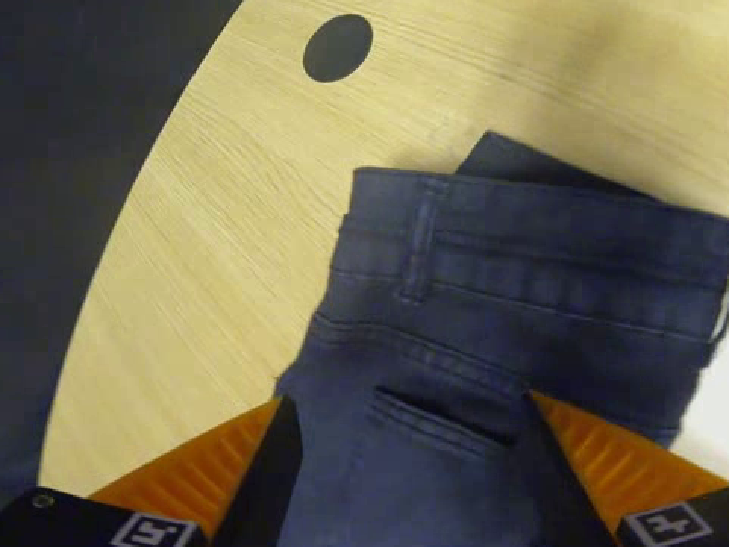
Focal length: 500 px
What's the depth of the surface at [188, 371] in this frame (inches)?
approx. 13.0 in

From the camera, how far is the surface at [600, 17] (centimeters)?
approx. 19.7 cm

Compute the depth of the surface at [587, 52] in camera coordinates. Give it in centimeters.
approx. 20.1 cm

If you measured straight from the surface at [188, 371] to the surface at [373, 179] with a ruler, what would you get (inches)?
approx. 8.4 in

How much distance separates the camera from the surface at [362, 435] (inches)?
approx. 9.2 in

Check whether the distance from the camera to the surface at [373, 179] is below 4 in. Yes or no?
no

